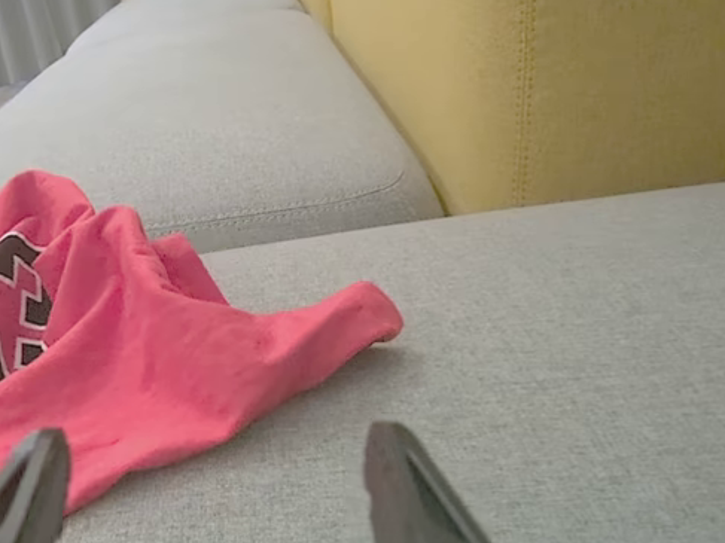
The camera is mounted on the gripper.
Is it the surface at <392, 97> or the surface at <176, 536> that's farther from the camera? surface at <392, 97>
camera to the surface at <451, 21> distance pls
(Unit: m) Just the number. 0.640
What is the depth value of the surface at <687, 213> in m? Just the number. 0.422
